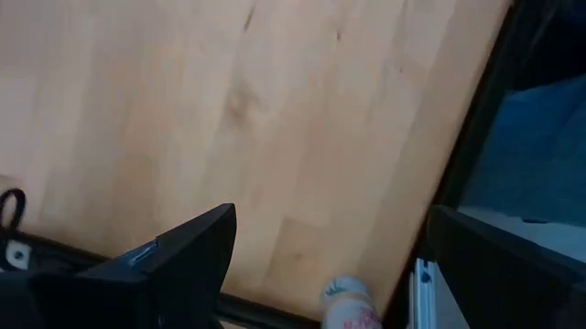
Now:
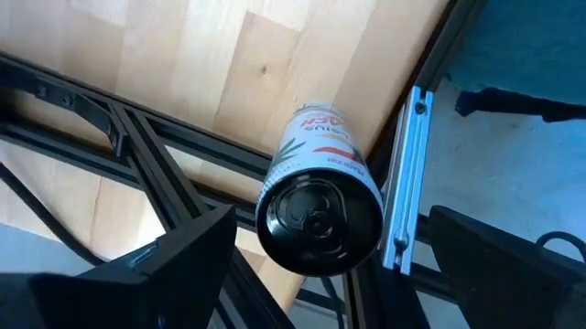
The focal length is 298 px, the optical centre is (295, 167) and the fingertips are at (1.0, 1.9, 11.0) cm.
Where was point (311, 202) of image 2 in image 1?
out of view
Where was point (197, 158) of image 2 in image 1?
[241, 327]
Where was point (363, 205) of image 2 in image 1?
out of view
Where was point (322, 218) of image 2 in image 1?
out of view
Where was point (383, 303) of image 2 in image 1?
out of view
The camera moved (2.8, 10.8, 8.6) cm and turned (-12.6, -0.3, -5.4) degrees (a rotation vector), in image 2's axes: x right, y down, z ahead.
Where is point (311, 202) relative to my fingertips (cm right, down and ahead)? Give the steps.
Same point in image 1: out of view, so can't triangulate
Estimated depth ≈ 13.5 cm
Right of the camera = (x - centre x) × depth / focal length = (311 - 295) × 13.5 / 298 = 0.7 cm
Down from the camera = (y - centre y) × depth / focal length = (202 - 167) × 13.5 / 298 = 1.6 cm
From the fingertips = (right, down, depth) - fingertips = (0.7, 1.6, 13.5) - (1.0, 1.9, 11.0) = (-0.3, -0.3, 2.5) cm
Between the fingers? no
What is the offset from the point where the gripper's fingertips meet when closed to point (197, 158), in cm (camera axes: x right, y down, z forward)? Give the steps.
Same point in image 1: (241, 327)
Lens distortion: small
Without the rotation = (241, 327) rotated by (12.6, 0.3, 5.4) degrees = (236, 245)
Parallax in y = 245 - 158 = 87 px
Pixels from centre = 245 - 167 = 78 px
Depth = (focal length × move down - pixels from centre × move ahead) / parallax = (298 × 10.8 - 78 × 8.6) / 87 = (3218.4 - 670.8) / 87 = 2547.6 / 87 = 29.3 cm
Right of the camera = (x - centre x) × depth / focal length = (197 - 295) × 29.3 / 298 = -9.6 cm
Down from the camera = (y - centre y) × depth / focal length = (158 - 167) × 29.3 / 298 = -0.9 cm
From the fingertips = (right, down, depth) - fingertips = (-9.6, -0.9, 29.3) - (1.0, 1.9, 11.0) = (-10.6, -2.8, 18.3) cm
Between the fingers? no
